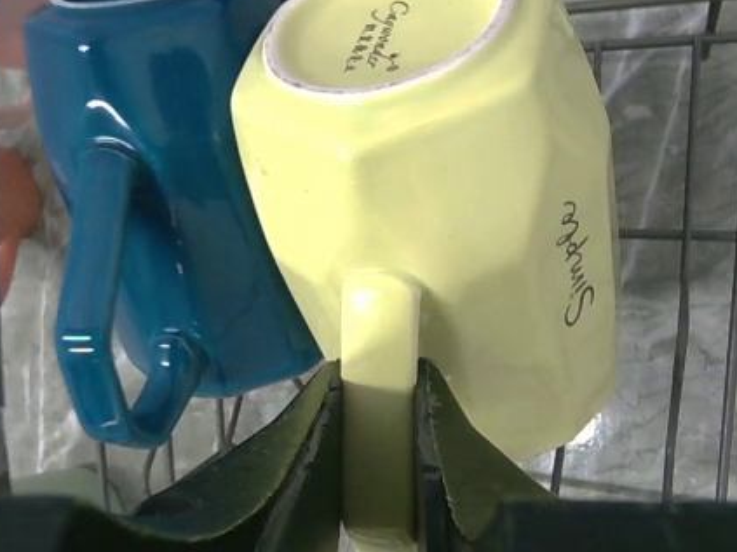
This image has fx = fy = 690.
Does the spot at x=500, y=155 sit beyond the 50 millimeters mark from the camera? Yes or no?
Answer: yes
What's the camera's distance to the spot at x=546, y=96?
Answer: ~114 millimeters
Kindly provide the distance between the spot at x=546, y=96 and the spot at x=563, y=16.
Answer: ~21 millimeters
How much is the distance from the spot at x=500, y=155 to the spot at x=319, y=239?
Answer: ~36 millimeters
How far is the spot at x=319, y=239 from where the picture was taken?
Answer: ~127 millimeters
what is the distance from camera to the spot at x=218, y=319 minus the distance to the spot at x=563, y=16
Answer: ~68 millimeters
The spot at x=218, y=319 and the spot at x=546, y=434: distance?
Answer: ~93 millimeters
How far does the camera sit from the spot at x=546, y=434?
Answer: ~164 millimeters
